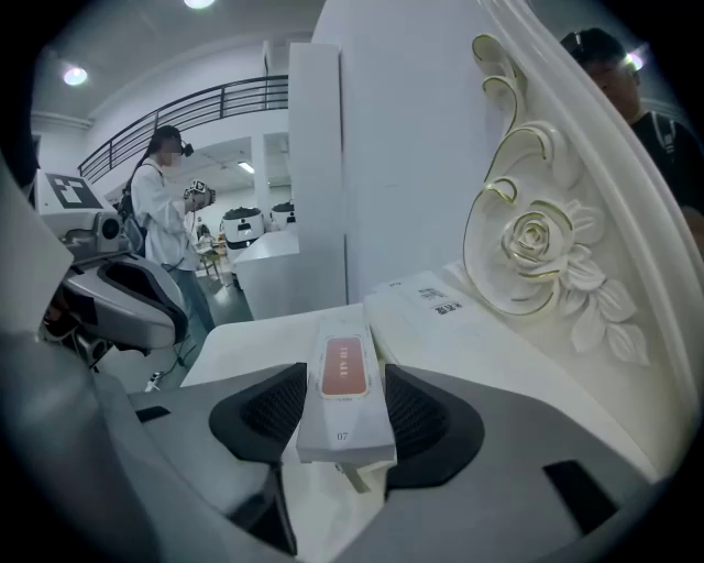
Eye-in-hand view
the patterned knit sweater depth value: not found
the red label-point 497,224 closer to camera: the red label
